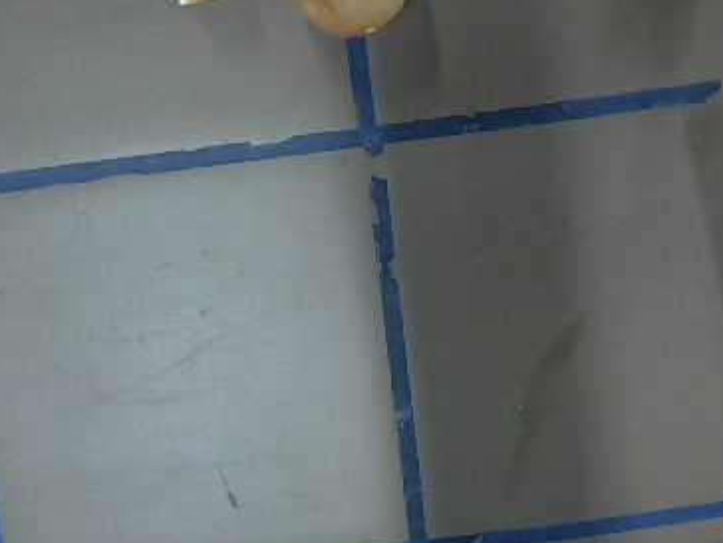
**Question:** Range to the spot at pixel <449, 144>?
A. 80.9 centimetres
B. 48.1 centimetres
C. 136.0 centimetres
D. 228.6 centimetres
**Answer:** B. 48.1 centimetres

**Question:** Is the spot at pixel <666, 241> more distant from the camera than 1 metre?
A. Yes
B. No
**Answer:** B. No

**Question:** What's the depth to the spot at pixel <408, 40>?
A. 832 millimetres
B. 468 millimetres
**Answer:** B. 468 millimetres

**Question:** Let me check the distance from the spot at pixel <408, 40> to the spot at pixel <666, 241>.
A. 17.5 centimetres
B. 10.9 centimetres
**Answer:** A. 17.5 centimetres

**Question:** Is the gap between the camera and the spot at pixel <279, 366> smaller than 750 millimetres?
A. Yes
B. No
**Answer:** A. Yes

